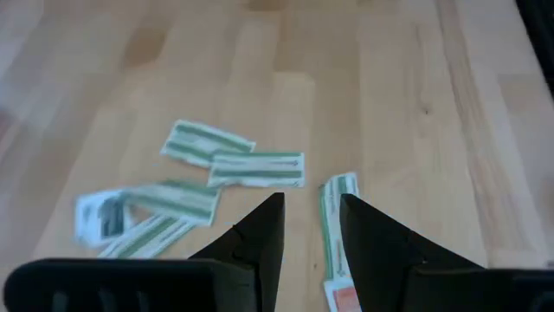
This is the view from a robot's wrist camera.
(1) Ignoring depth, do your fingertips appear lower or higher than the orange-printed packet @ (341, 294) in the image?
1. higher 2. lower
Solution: 1
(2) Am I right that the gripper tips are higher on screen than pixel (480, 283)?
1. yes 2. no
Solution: 1
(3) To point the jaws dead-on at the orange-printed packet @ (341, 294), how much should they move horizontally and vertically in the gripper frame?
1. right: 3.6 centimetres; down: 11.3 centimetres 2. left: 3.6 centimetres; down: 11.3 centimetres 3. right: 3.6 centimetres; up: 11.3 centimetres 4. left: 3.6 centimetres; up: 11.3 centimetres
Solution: 1
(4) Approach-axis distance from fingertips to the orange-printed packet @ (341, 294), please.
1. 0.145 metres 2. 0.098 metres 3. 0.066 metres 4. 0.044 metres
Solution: 3
